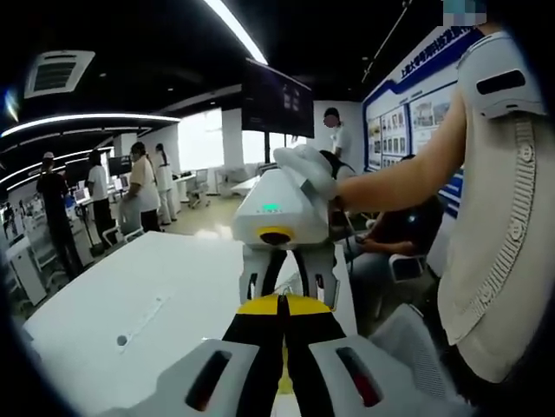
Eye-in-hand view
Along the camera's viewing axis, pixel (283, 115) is 86 centimeters out.
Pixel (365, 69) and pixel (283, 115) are 307 centimeters apart.
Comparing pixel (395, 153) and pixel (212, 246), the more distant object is pixel (395, 153).
